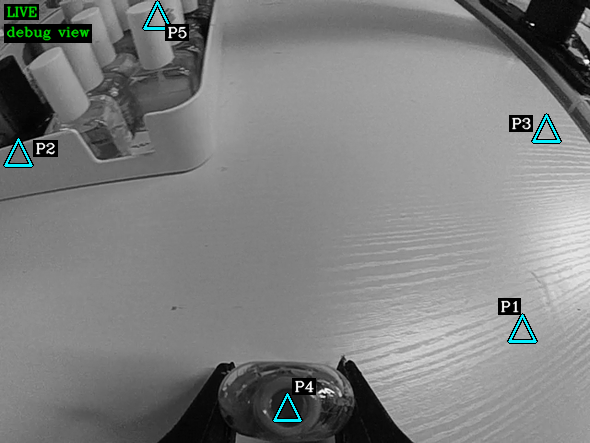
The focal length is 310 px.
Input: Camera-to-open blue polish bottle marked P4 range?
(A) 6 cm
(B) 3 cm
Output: (A)
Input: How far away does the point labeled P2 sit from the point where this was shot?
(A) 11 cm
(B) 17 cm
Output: (A)
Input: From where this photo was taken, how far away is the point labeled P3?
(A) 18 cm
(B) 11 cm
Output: (A)
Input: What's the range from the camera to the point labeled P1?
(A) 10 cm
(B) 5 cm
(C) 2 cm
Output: (A)
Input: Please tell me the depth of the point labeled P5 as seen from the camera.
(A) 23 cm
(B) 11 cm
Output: (B)
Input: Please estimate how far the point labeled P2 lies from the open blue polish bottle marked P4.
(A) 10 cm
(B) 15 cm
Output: (B)
